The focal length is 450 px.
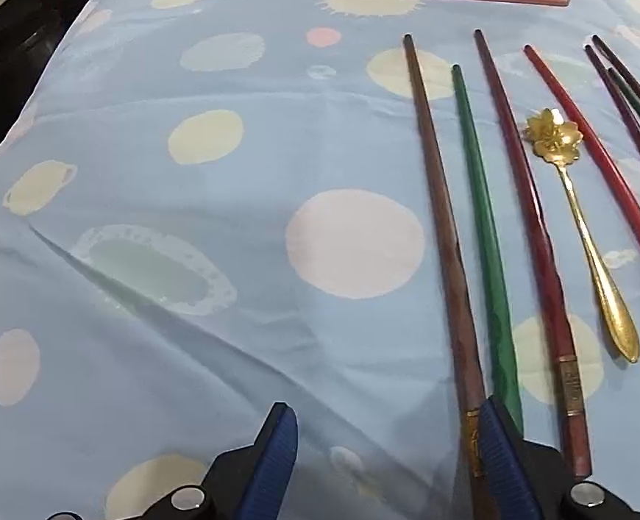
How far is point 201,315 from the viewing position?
0.148 meters

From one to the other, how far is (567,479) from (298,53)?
226 millimetres

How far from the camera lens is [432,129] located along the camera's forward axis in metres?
0.188

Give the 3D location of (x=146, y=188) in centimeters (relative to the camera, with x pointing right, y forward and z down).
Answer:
(-7.4, 18.0, -3.0)

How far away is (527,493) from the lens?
0.070 m

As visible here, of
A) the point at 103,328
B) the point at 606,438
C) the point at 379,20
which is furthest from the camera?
the point at 379,20

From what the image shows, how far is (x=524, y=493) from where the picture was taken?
7.2cm

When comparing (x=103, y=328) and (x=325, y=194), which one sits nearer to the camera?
(x=103, y=328)

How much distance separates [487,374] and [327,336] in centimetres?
5.2

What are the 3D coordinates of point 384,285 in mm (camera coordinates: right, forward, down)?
(21, 150, 9)

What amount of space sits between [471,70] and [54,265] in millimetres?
218

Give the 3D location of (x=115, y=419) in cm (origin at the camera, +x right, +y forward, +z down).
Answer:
(-6.8, 13.0, 5.0)

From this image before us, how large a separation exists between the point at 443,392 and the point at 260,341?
0.195ft

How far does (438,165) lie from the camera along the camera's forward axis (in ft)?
0.577

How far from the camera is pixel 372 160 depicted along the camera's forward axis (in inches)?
7.11

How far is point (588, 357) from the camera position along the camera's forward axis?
0.428 feet

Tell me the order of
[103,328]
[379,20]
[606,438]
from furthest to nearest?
[379,20]
[103,328]
[606,438]

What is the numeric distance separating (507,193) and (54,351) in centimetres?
18.5

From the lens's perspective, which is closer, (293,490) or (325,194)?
(293,490)

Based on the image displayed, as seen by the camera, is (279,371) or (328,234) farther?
(328,234)

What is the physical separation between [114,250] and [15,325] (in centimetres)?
5.3

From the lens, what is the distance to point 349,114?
196mm

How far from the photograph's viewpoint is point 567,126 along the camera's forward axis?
18.2 cm
